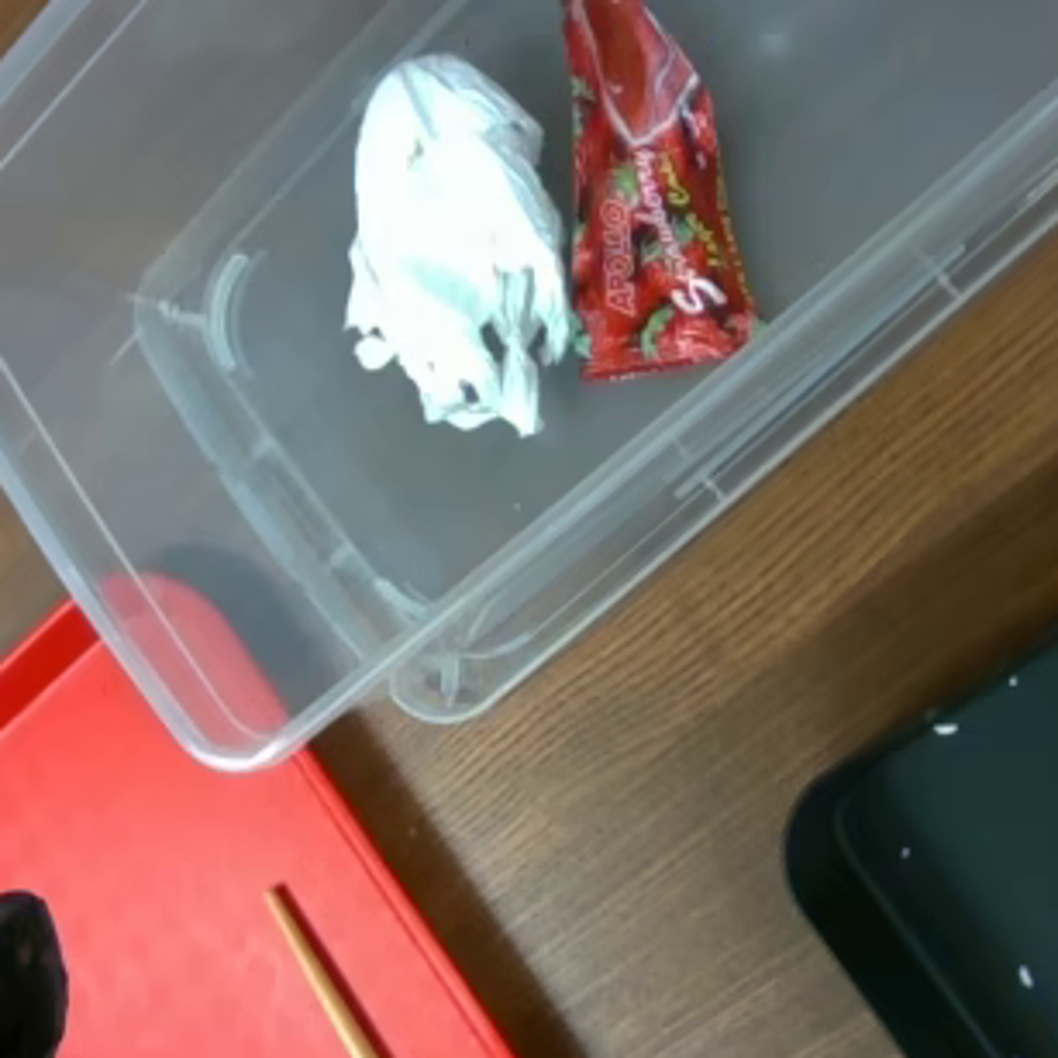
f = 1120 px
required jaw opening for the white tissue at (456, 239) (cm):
6.2
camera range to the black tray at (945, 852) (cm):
30.5
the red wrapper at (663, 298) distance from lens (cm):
31.1
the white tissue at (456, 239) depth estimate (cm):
31.9
